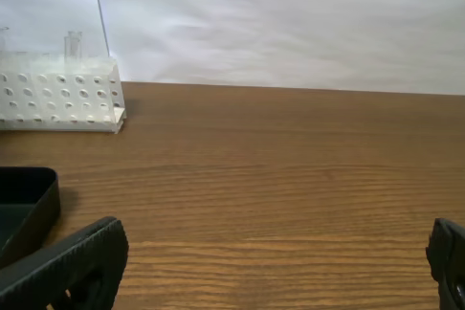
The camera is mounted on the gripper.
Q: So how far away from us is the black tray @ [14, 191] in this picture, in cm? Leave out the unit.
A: 31.2
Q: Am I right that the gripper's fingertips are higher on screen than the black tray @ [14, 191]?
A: no
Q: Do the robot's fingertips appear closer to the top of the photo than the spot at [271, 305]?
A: yes
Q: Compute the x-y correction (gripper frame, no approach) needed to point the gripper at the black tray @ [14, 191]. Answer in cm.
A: left by 26.6 / down by 11.9
